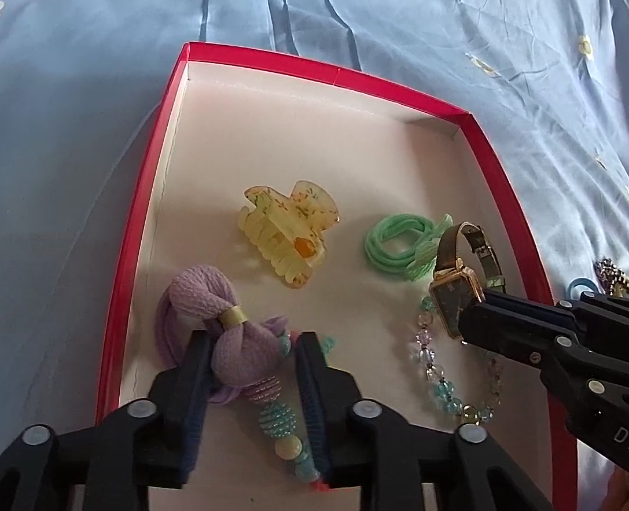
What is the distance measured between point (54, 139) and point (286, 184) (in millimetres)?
139

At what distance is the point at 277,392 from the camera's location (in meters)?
0.123

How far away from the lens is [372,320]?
0.159 metres

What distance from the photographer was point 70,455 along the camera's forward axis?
0.057 metres

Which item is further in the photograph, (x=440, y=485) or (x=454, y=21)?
(x=454, y=21)

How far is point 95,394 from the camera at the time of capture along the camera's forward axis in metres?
0.106

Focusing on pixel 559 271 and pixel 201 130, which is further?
pixel 559 271

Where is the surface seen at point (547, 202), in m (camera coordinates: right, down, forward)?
(0.215, -0.046, 0.271)

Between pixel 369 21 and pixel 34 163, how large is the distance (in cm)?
35.2

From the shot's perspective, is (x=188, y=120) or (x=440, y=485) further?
(x=188, y=120)

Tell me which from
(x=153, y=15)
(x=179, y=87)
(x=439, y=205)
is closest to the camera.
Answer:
(x=179, y=87)

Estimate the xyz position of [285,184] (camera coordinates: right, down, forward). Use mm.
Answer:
(-14, -36, 179)

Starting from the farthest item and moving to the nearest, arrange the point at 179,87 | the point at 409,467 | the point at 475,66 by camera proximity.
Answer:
the point at 475,66
the point at 179,87
the point at 409,467

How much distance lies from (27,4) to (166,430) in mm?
424

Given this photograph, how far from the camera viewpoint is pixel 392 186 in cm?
20.6

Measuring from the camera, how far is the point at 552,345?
117mm

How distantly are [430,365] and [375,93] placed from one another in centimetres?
17.4

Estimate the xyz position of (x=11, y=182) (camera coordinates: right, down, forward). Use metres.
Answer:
(-0.163, -0.041, 0.140)

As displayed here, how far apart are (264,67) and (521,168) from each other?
0.242 m

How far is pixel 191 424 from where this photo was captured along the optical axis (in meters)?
0.074

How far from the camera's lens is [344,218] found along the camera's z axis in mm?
182

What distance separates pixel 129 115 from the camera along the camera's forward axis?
179 millimetres

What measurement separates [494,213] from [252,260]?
0.165 metres
